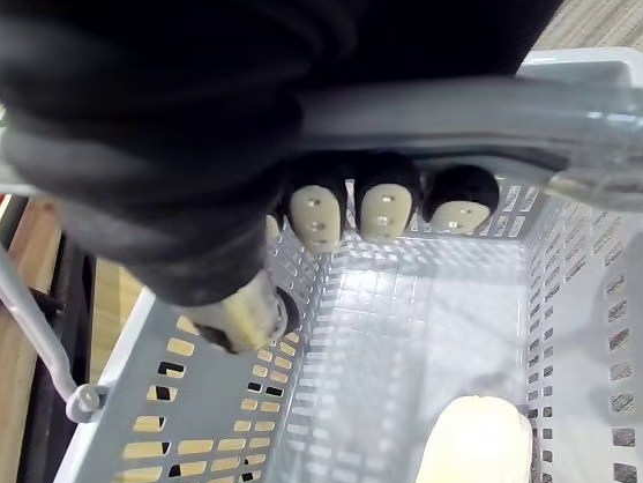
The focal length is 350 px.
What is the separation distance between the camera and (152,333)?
0.189m

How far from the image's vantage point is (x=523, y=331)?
302mm

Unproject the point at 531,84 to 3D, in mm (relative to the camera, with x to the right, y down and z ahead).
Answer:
(39, -29, 67)

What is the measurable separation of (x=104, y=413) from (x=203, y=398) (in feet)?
0.227

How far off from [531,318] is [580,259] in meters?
0.099

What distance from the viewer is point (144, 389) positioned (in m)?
0.186

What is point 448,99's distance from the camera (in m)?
0.070

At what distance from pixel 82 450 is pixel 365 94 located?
0.652 ft

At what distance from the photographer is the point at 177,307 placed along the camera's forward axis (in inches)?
3.03

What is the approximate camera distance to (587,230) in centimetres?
20.8

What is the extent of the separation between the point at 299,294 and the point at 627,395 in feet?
0.808

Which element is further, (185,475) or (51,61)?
(185,475)

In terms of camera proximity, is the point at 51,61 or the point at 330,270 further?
the point at 330,270

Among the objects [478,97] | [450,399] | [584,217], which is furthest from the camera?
[450,399]

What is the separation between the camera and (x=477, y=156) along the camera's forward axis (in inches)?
3.00

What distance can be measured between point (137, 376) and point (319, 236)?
0.147 metres

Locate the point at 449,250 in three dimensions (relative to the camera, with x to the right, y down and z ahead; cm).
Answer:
(12.8, 0.9, 34.9)

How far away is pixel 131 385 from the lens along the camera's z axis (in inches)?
7.01

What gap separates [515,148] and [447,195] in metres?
0.017

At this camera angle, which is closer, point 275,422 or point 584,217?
point 584,217

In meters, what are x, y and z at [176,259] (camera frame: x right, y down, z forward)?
(-0.026, 0.003, 0.063)

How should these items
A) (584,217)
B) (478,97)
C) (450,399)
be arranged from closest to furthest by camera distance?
1. (478,97)
2. (584,217)
3. (450,399)

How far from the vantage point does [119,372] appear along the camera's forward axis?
0.567 feet
